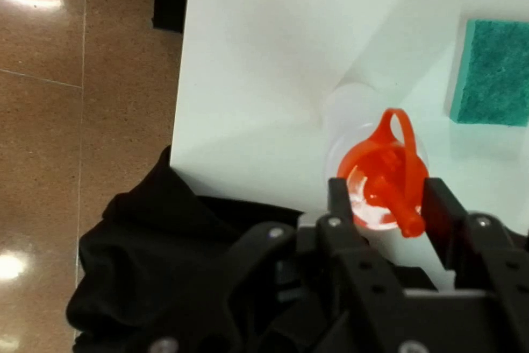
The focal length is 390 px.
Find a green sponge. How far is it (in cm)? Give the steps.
Position in the image: (506, 45)
Edge pixels: (491, 124), (511, 21)
Span in pixels = sqrt((511 - 491)**2 + (124 - 21)**2) = 105 px
Actual span ~ 8.1 cm
Depth = focal length * actual span / span in pixels = 390 * 8.1 / 105 = 30.1 cm
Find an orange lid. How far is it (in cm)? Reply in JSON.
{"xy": [386, 161], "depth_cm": 18.6}
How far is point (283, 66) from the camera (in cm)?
33.0
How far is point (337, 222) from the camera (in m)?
0.13
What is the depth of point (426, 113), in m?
0.34
